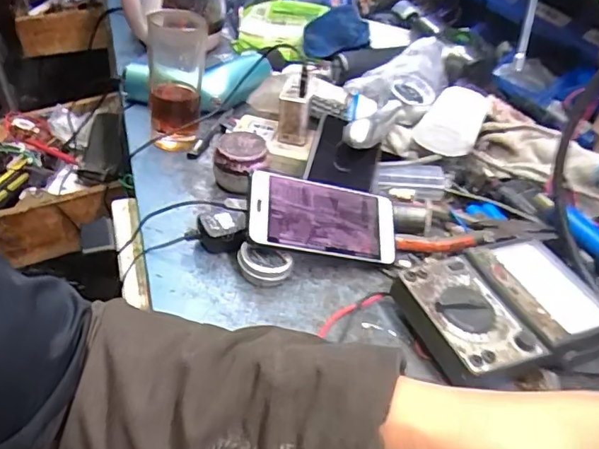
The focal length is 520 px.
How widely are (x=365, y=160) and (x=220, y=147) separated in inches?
6.65

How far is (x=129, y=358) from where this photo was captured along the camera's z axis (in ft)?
0.988

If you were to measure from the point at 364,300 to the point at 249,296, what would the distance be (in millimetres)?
106

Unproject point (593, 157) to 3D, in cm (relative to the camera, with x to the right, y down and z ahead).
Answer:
(34.6, -8.0, 63.2)

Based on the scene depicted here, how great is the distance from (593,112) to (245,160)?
0.500 m

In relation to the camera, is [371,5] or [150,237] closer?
[150,237]

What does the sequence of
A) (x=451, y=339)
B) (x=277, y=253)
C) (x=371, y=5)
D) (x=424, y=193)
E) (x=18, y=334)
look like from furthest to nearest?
(x=371, y=5), (x=424, y=193), (x=277, y=253), (x=451, y=339), (x=18, y=334)

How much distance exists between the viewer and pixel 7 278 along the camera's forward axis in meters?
0.271

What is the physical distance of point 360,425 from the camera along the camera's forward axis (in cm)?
25.1

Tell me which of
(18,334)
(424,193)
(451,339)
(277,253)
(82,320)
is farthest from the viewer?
(424,193)

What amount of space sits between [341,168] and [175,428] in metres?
0.394

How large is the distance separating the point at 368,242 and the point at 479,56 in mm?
398

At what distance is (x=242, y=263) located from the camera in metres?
0.483

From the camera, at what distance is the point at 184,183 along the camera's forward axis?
1.952 feet

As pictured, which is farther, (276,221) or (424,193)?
(424,193)

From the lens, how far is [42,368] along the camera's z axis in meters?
0.280

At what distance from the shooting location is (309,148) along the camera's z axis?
61.7 cm

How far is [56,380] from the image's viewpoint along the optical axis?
0.939ft

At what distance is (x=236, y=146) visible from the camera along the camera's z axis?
0.564 meters

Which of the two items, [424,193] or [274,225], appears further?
[424,193]

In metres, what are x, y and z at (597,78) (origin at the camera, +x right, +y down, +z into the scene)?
(0.282, -0.139, 0.508)

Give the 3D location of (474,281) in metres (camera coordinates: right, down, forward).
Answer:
(0.155, 0.051, 0.473)

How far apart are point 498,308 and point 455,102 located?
1.195 ft
